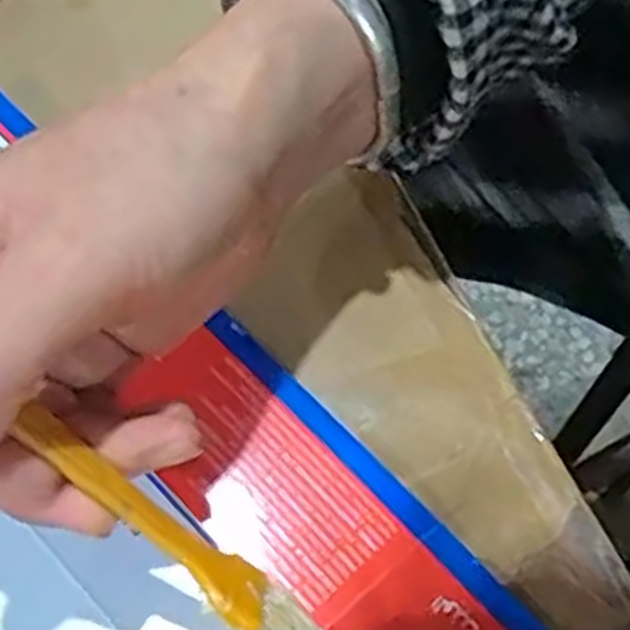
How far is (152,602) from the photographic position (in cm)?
26.2

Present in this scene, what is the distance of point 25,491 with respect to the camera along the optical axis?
210mm

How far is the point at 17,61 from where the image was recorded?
1.236ft

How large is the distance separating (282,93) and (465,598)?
0.148m

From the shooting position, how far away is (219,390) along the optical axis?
295 millimetres

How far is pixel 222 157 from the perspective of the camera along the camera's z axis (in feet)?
0.728

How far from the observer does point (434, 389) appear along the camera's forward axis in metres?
0.311

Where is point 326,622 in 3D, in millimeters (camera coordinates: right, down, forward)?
(3, 86, 263)

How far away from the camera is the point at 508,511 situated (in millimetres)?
291

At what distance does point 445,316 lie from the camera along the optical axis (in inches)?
12.83

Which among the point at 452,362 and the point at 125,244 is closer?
the point at 125,244

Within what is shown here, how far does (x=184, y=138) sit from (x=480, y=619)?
155 mm

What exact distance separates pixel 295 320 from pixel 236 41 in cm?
10.7

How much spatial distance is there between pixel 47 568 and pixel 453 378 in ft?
0.460

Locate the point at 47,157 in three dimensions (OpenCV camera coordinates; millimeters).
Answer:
(-59, -34, 211)

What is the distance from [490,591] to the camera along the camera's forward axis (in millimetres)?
276

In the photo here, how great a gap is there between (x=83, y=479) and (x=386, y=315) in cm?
13.8

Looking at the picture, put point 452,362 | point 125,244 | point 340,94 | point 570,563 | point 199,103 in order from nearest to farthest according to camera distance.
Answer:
point 125,244, point 199,103, point 340,94, point 570,563, point 452,362

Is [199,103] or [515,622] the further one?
[515,622]

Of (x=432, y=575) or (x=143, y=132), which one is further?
(x=432, y=575)

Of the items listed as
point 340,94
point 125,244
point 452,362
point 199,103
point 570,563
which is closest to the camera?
point 125,244

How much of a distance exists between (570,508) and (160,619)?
128 millimetres

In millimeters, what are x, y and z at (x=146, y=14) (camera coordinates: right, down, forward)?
(-70, -125, 408)
